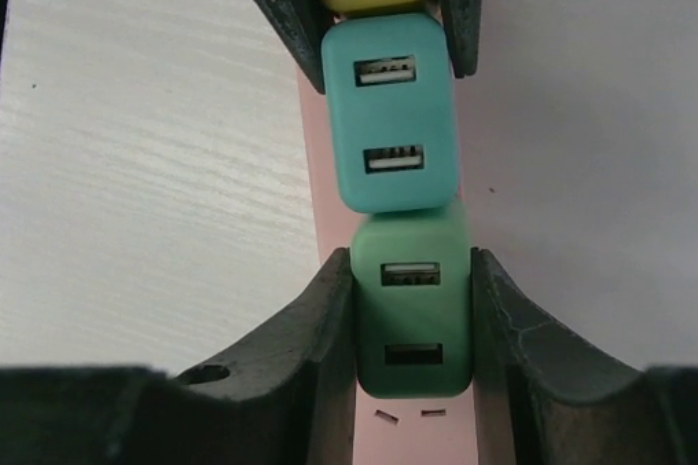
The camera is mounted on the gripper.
Input: Imagine walking toward the camera from a point far beyond both objects along its line of sight. Which would you reach first, the teal USB plug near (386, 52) or the pink socket strip?
Output: The pink socket strip
Input: If the items were numbered upward starting from the bottom of the picture, which of the teal USB plug or the pink socket strip gets the larger number?
Output: The teal USB plug
Input: If this scene were split into depth-ordered layers for compositing, would the layer for the teal USB plug sit below the layer for the pink socket strip?
Output: No
Input: Scanning the photo from top to bottom, which of the teal USB plug or the pink socket strip would you reach first?
Output: The teal USB plug
